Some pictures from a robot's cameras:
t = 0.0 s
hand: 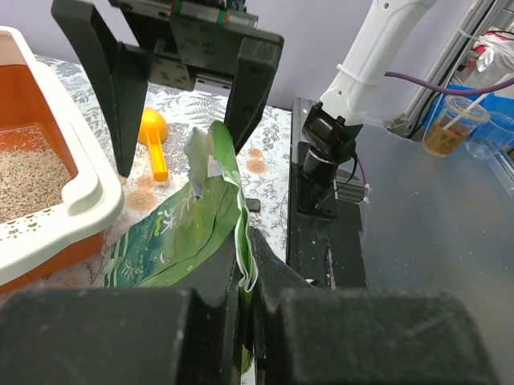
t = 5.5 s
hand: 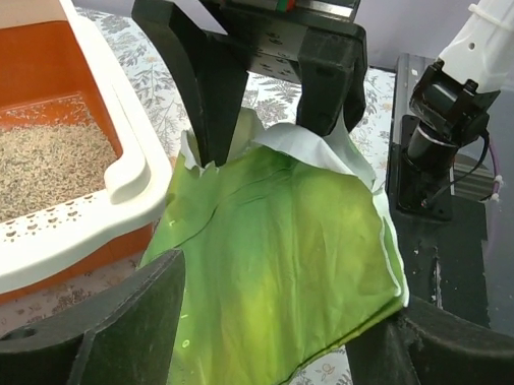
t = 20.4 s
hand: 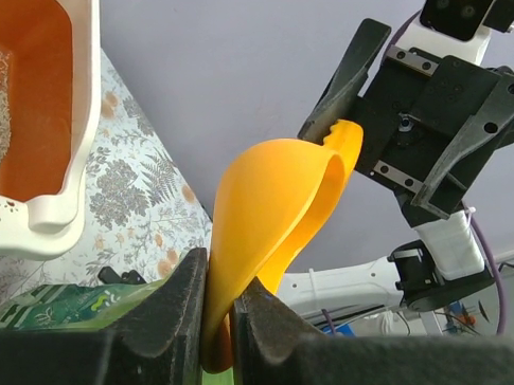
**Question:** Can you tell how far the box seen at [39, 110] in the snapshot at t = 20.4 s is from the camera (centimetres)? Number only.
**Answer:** 48.3

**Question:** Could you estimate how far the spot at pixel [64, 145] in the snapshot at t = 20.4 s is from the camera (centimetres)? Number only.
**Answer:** 42.6

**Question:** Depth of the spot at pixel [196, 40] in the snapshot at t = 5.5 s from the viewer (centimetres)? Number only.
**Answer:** 19.4

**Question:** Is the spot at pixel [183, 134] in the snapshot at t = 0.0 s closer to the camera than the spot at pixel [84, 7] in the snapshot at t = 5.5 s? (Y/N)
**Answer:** Y

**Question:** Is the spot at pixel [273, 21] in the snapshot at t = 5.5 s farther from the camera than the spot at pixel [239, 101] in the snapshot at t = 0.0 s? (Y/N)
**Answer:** N

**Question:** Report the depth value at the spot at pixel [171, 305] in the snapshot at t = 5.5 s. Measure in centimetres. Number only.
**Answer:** 13.2

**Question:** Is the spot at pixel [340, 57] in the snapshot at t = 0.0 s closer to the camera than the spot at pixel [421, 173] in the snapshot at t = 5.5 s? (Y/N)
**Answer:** N

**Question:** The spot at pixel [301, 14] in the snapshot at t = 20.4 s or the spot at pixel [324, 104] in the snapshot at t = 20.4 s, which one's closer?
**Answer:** spot at pixel [324, 104] in the snapshot at t = 20.4 s

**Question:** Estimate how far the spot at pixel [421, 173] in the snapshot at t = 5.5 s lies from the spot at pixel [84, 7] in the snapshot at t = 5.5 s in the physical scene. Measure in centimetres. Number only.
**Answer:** 75.1

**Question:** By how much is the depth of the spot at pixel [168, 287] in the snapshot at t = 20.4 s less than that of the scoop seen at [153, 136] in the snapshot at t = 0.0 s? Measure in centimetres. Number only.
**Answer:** 46.8

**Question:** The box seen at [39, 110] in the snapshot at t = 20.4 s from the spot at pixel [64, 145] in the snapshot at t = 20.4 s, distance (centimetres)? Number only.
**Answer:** 9.6

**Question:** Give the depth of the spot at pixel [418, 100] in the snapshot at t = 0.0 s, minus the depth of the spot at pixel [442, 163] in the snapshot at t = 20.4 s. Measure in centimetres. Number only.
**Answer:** 50.8

